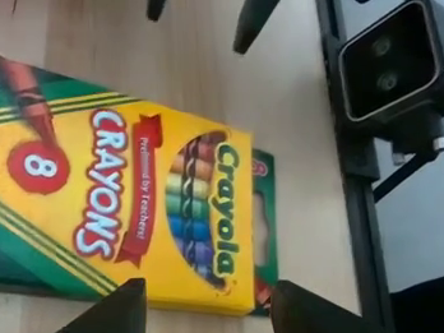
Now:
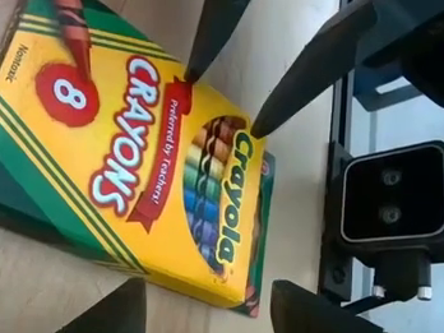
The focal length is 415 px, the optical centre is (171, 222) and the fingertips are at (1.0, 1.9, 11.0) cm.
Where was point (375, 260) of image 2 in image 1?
[392, 132]
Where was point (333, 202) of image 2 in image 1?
[336, 90]
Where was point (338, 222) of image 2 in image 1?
[344, 107]
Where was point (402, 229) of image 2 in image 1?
[401, 90]
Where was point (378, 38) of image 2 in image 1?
out of view
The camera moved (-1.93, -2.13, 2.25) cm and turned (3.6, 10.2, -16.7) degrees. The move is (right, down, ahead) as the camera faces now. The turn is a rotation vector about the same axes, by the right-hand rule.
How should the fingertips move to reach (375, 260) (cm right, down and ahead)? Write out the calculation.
Same point in image 1: (392, 132)
Lens distortion: small
Corrected for the turn = (392, 132) rotated by (-3.6, -10.2, 16.7) degrees = (315, 216)
Shift in x = 315 − 375 = -60 px
Pixels from centre = 315 − 171 = 144 px
Depth = (focal length × move right − pixels from centre × move ahead) / shift = (415 × (-1.93) − 144 × 2.25) / (-60) = (-800.95 − 324) / (-60) = -1124.95 / (-60) = 18.7 cm
Right of the camera = (x − centre x) × depth / focal length = (375 − 171) × 18.7 / 415 = 9.2 cm
Down from the camera = (y − centre y) × depth / focal length = (260 − 222) × 18.7 / 415 = 1.7 cm
From the fingertips = (right, down, depth) − fingertips = (9.2, 1.7, 18.7) − (1.0, 1.9, 11.0) = (8.2, -0.2, 7.7) cm
Between the fingers? no
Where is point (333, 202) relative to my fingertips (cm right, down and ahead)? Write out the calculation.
Same point in image 1: (336, 90)
Lens distortion: small
Corrected for the turn = (336, 90) rotated by (-3.6, -10.2, 16.7) degrees = (279, 163)
Shift in x = 279 − 333 = -54 px
Pixels from centre = 279 − 171 = 108 px
Depth = (focal length × move right − pixels from centre × move ahead) / shift = (415 × (-1.93) − 108 × 2.25) / (-54) = (-800.95 − 243) / (-54) = -1043.95 / (-54) = 19.3 cm
Right of the camera = (x − centre x) × depth / focal length = (333 − 171) × 19.3 / 415 = 7.5 cm
Down from the camera = (y − centre y) × depth / focal length = (202 − 222) × 19.3 / 415 = -0.9 cm
From the fingertips = (right, down, depth) − fingertips = (7.5, -0.9, 19.3) − (1.0, 1.9, 11.0) = (6.5, -2.8, 8.3) cm
Between the fingers? no
